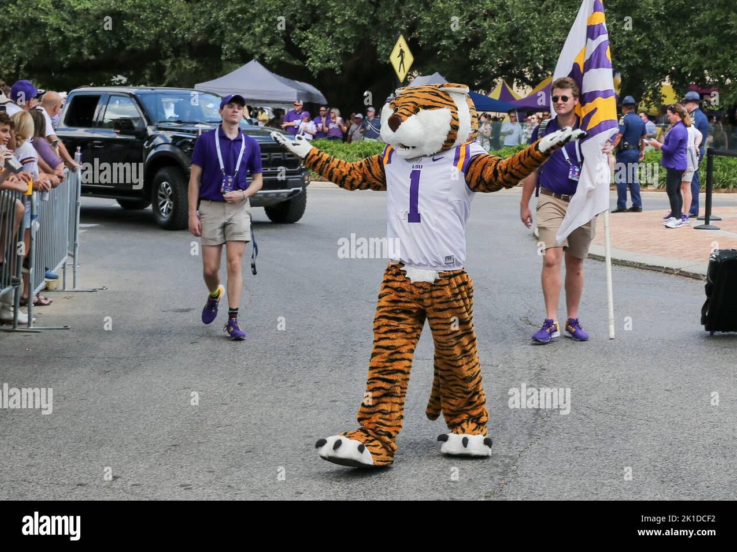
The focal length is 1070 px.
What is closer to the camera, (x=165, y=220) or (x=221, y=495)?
(x=221, y=495)

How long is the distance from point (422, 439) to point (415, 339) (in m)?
0.68

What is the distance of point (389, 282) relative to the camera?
210 inches

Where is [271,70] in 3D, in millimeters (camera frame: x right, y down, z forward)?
(-3426, -7250, 37782)

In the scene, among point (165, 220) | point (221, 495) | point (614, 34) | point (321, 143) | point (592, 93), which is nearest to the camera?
point (221, 495)

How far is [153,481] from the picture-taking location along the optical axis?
492 centimetres

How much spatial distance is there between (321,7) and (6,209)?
27697 millimetres

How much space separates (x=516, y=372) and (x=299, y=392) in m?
1.55

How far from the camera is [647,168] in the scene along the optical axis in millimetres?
26154

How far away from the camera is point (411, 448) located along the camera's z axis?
5519 mm

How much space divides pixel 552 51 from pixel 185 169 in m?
21.0

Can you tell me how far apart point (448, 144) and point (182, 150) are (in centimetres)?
1054

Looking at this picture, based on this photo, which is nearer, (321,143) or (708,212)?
(708,212)

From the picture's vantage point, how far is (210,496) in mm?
4692

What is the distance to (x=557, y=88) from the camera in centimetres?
803

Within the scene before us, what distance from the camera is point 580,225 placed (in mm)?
8062

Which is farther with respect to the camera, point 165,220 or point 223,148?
point 165,220

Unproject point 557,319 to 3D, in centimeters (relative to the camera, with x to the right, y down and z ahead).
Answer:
(157, 36, 887)

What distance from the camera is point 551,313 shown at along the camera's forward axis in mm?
8289

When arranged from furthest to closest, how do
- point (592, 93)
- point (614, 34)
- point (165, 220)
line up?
point (614, 34), point (165, 220), point (592, 93)

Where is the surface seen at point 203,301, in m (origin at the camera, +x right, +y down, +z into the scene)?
(-1.56, 0.24, 10.13)

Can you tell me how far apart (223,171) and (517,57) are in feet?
89.2

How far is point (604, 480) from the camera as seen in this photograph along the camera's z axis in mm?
4933
